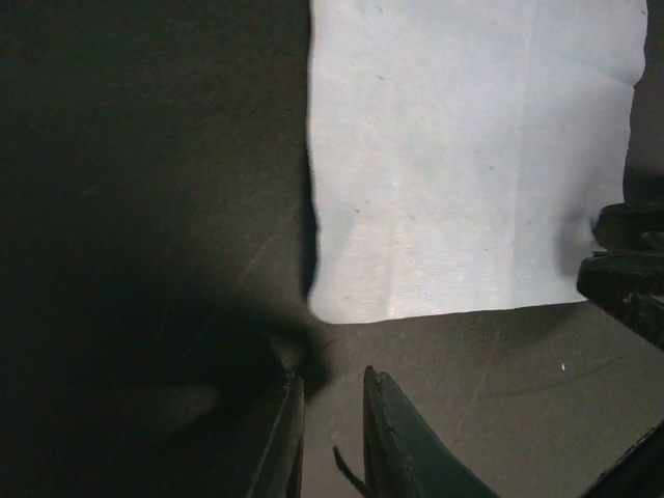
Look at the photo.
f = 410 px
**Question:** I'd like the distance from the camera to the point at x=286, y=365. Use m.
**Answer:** 0.100 metres

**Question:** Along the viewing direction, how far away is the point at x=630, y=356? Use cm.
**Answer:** 18.0 centimetres

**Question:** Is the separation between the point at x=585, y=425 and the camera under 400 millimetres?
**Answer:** yes

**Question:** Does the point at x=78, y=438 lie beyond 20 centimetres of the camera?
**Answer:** no

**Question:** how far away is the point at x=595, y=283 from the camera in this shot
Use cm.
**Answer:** 13.3 centimetres

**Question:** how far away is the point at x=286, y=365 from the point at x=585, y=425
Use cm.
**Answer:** 14.4 centimetres

